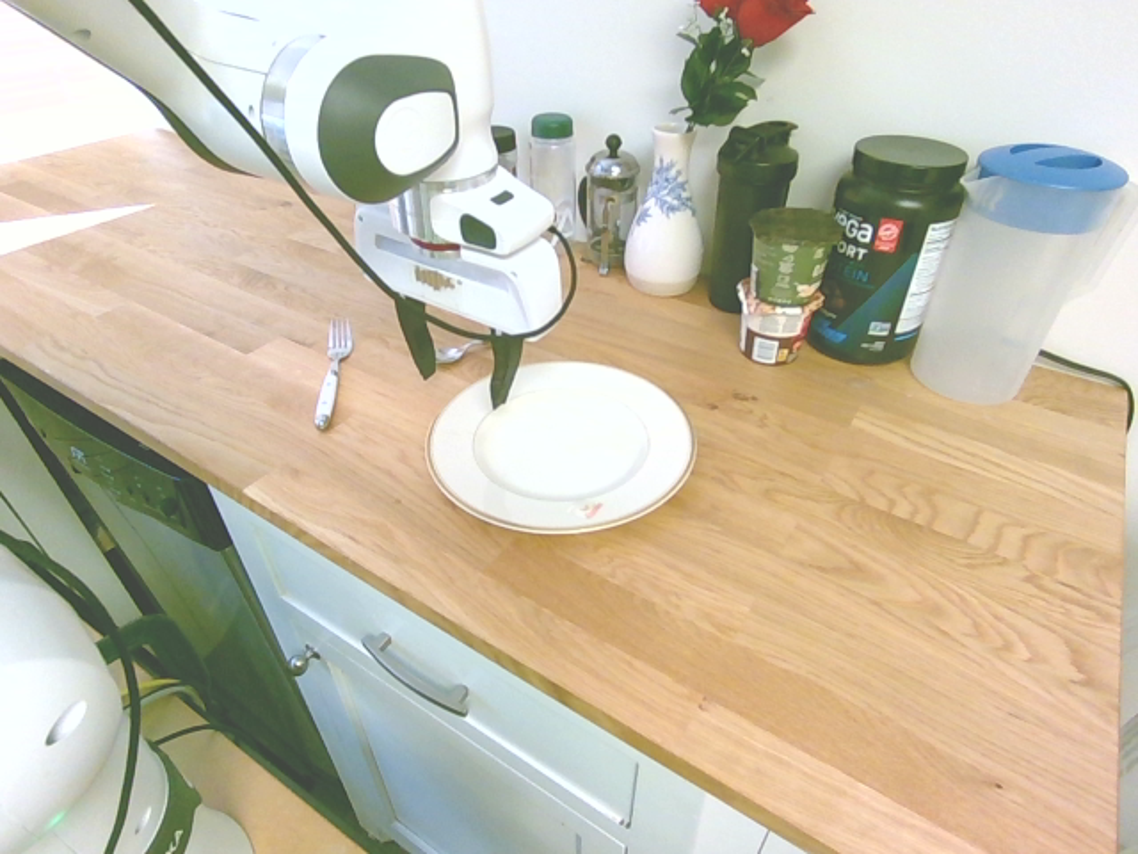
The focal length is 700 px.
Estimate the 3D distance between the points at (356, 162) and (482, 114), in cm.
12.6
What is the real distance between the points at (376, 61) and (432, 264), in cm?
19.6
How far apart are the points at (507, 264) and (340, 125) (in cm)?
15.9
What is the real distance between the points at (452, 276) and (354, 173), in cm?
16.5
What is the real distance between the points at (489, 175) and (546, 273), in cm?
8.3
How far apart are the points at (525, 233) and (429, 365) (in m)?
0.213
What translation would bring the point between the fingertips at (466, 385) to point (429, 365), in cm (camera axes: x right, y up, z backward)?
-3.7, 1.9, -0.6
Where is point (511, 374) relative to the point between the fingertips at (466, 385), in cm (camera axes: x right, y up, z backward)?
4.6, 0.7, 4.0
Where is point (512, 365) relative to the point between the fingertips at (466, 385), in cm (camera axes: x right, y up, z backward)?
4.8, 1.5, 4.6
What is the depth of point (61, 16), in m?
0.354
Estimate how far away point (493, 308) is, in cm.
56.8
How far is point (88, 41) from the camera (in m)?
0.374
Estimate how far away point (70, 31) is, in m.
0.364
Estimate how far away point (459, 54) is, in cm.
45.7
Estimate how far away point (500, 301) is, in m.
0.559
